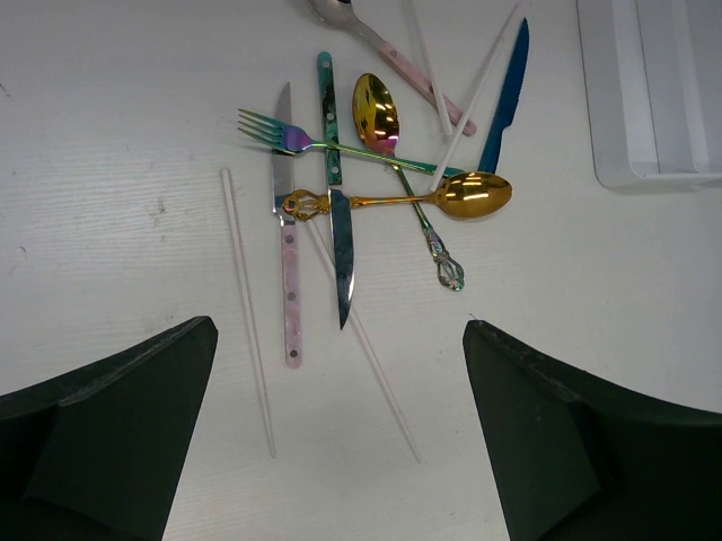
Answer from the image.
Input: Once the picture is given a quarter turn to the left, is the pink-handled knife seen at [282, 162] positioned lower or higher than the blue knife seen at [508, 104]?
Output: Lower
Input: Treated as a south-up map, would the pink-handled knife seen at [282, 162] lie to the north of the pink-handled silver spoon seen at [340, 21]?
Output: Yes
